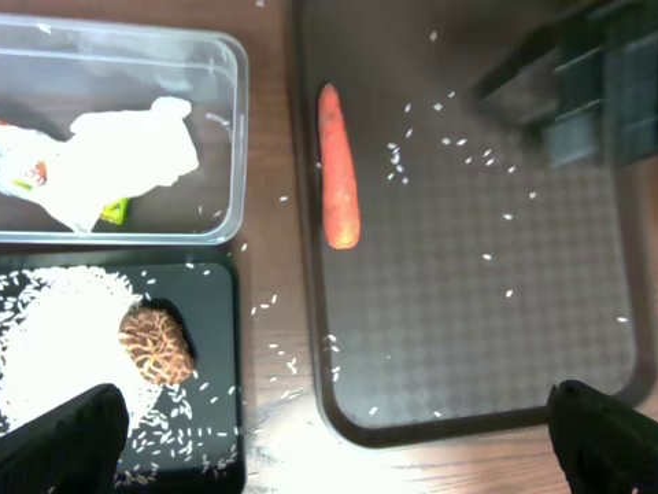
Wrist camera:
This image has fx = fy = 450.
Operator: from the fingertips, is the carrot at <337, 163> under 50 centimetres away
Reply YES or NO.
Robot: YES
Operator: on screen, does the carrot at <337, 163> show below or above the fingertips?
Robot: above
